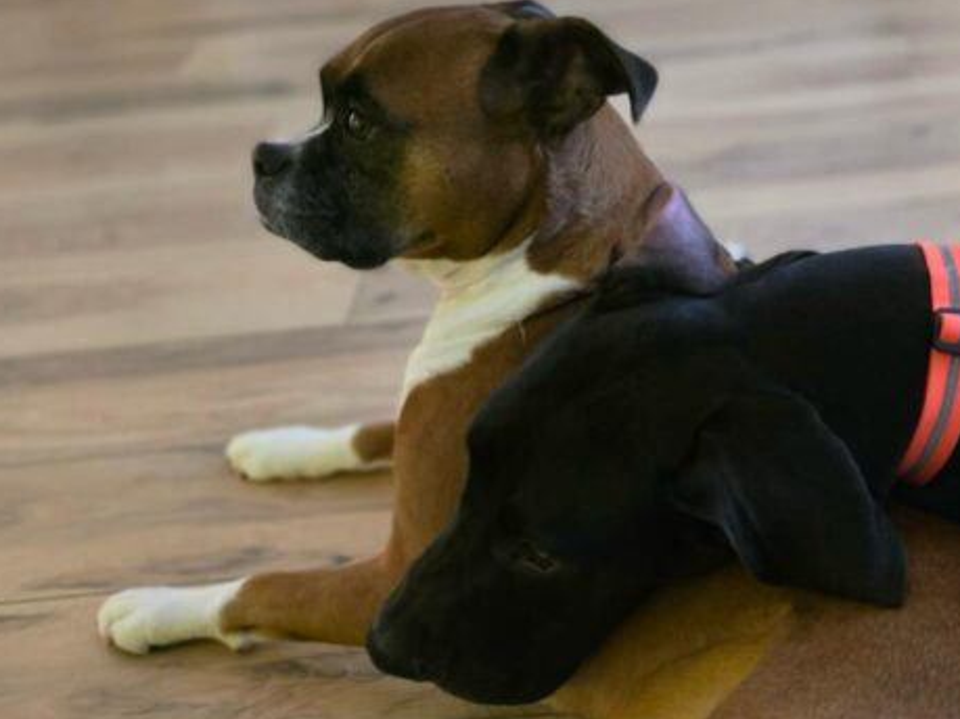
Edge to edge, the brown boxer dog at (492, 245) spans 0.3 m.
The camera sees the brown boxer dog at (492, 245) at a depth of 1.4 m.
